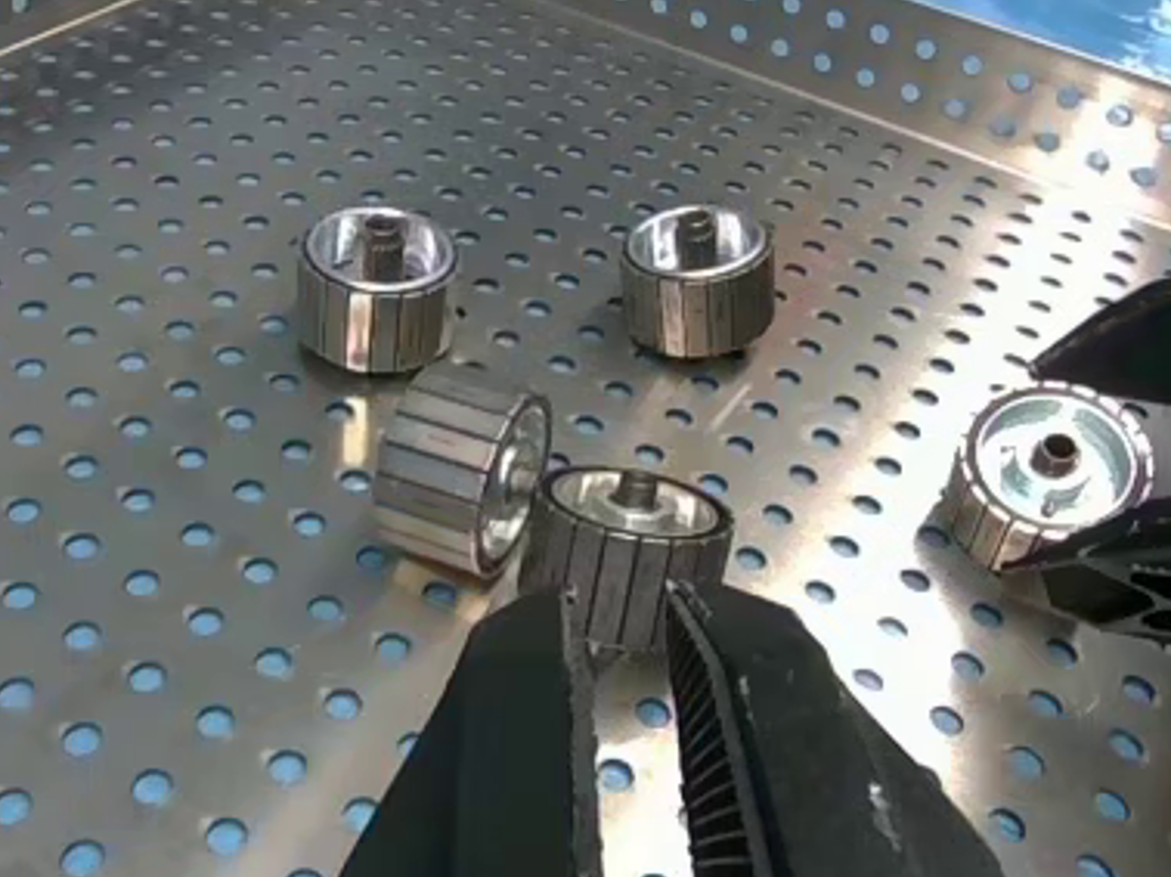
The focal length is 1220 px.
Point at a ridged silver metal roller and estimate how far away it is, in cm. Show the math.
Position in the image: (376, 268)
Edge pixels: (376, 209), (376, 373)
Apparent span = 373 - 209 = 164 px
Physical span ≈ 3.9 cm
Distance = focal length · physical span / apparent span = 1220 · 3.9 / 164 = 29.0 cm
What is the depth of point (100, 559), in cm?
23.4
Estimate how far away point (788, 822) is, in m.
0.070
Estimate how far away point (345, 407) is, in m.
0.274
